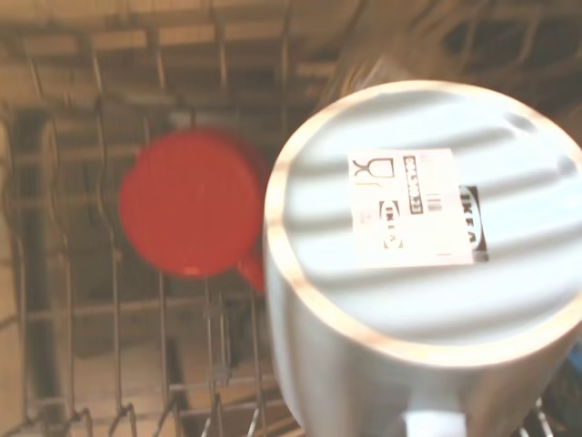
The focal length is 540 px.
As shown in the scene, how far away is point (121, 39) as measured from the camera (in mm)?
400

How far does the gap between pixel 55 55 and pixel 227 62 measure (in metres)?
0.125

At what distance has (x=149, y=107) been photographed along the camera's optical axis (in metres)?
0.410

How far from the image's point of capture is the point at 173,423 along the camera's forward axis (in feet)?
1.378

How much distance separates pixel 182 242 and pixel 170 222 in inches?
0.52

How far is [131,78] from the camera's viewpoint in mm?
406

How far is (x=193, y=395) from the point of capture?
1.378 ft

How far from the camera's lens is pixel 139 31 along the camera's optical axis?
40.0 cm

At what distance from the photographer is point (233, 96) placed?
41.0cm

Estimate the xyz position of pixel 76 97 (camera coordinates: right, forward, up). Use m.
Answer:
(-0.165, 0.408, 0.092)

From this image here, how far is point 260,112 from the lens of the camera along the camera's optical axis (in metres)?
0.413

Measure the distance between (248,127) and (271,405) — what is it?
0.211 meters

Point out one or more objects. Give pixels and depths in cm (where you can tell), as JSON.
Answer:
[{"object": "red cup", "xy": [186, 202], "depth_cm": 31.2}, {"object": "mug cup", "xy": [427, 246]}]

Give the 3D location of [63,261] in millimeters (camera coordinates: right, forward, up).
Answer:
(-181, 422, -31)

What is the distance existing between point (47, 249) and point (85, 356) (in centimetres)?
8.7
